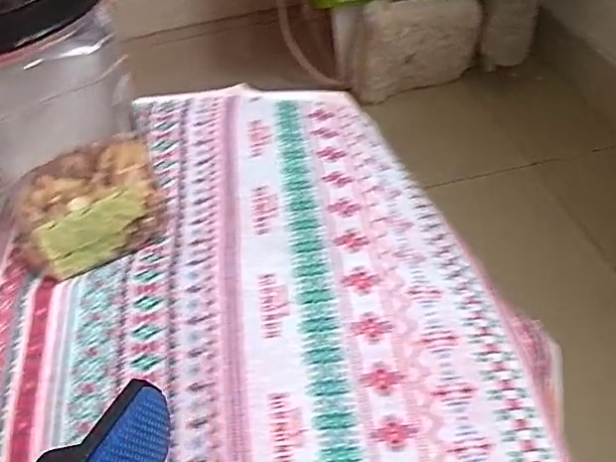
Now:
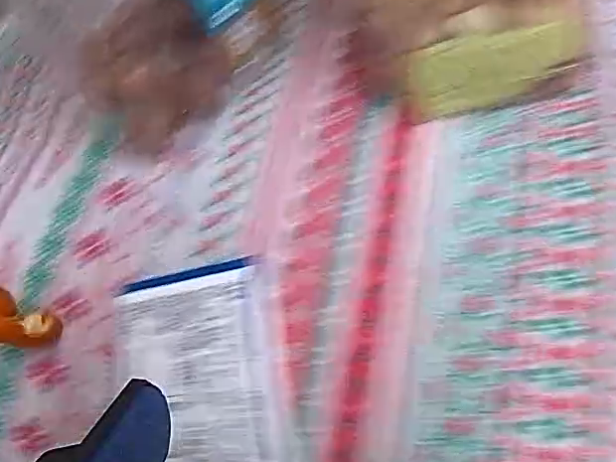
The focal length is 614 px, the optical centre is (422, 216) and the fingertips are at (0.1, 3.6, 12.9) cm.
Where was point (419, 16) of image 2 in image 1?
[47, 209]
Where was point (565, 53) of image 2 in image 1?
[137, 210]
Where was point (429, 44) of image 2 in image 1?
[44, 222]
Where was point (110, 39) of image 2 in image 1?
out of view
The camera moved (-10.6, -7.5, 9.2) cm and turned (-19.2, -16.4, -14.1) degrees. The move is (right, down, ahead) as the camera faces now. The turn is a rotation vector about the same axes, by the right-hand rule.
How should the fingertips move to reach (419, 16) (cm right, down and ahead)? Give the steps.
Match in image 1: (47, 209)
Lens distortion: too large to triangulate
Estimated depth ~ 21.3 cm
Right of the camera ~ -0.1 cm
Down from the camera ~ -7.2 cm
From the fingertips = (right, down, depth) - fingertips = (-0.1, -7.2, 21.3) - (0.1, 3.6, 12.9) = (-0.2, -10.8, 8.4) cm
If I closed now, would that point be between the fingertips? no
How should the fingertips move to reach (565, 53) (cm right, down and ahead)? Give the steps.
Match in image 1: (137, 210)
Lens distortion: too large to triangulate
Estimated depth ~ 23.6 cm
Right of the camera ~ 5.8 cm
Down from the camera ~ -6.6 cm
From the fingertips = (right, down, depth) - fingertips = (5.8, -6.6, 23.6) - (0.1, 3.6, 12.9) = (5.7, -10.2, 10.7) cm
If I closed now, would that point be between the fingertips? no
